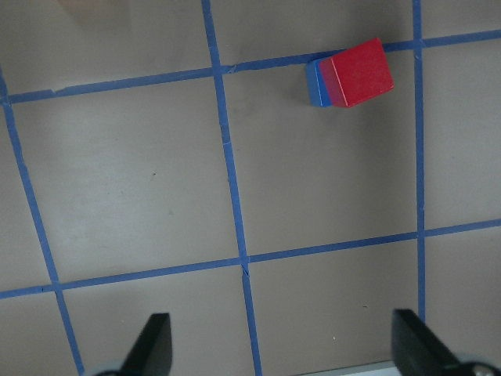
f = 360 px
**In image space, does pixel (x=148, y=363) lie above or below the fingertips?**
Pixel (x=148, y=363) appears below the fingertips in the picture.

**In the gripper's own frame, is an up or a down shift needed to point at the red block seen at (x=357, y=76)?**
It's up in the gripper's frame.

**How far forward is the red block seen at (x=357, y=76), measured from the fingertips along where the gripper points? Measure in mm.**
192 mm ahead.

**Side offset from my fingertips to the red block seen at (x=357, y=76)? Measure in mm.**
It comes to 84 mm to the right.

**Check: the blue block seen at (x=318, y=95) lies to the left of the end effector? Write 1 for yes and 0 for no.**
0

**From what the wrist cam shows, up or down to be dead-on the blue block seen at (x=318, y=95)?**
That's a move up.

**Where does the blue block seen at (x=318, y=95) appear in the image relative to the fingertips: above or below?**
The blue block seen at (x=318, y=95) appears above the fingertips in the image.

